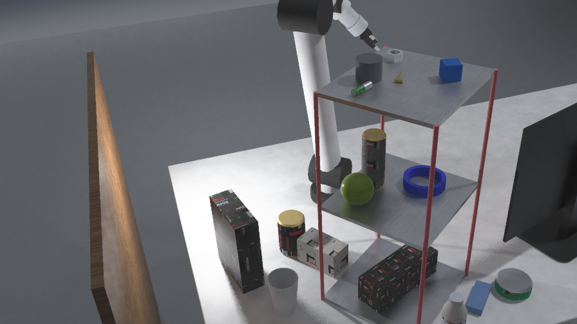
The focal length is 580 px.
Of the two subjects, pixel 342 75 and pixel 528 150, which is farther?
pixel 528 150

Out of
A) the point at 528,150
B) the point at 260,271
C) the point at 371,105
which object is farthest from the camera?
the point at 260,271

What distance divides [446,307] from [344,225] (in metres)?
0.47

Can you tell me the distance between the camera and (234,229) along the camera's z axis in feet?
4.47

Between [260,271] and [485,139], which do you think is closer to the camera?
[485,139]

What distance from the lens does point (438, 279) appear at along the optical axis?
1.47 m

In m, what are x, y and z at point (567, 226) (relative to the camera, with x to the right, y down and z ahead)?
(0.739, 0.171, 1.544)

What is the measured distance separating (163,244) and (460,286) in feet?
5.20

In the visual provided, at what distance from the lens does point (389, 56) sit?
123.7 centimetres

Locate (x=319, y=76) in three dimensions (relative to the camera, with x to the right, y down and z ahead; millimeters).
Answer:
(79, -216, 1476)

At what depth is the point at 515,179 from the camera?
1.33 metres

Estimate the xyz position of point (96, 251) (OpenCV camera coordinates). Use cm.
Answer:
(-32.0, 14.8, 97.0)

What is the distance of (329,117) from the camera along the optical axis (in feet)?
5.17

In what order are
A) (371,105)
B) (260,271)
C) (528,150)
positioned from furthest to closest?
(260,271) → (528,150) → (371,105)

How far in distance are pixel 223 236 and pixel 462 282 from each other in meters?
0.61

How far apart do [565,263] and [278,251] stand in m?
0.75

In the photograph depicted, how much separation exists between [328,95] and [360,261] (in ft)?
1.91

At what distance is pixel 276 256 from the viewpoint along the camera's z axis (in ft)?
5.21

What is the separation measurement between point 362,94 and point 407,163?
35.5cm

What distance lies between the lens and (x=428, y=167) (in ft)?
4.43

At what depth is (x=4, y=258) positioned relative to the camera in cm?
265.9

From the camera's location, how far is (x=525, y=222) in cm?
144.7
